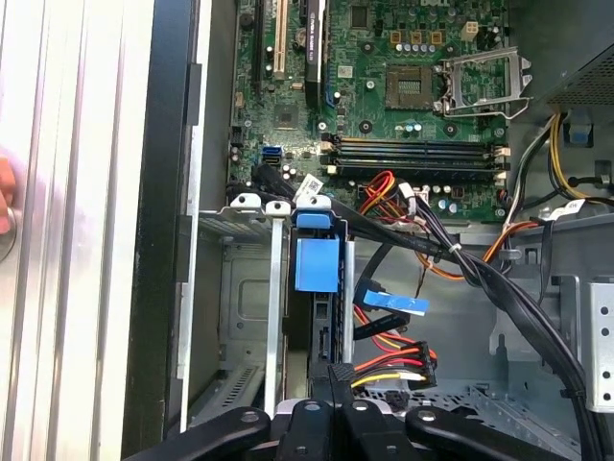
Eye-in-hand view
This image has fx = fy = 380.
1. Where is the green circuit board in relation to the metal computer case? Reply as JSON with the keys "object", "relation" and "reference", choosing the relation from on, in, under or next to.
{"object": "green circuit board", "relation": "in", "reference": "metal computer case"}
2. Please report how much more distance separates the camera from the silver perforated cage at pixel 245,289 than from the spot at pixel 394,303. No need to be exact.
Approximately 166 mm.
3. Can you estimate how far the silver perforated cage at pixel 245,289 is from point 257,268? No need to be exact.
I get 22 mm.
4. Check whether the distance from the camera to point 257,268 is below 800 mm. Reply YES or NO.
YES
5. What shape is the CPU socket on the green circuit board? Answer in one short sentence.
The CPU socket is roughly square.
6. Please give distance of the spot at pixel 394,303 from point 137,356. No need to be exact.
119 mm
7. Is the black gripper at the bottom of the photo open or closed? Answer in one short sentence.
The gripper looks closed.
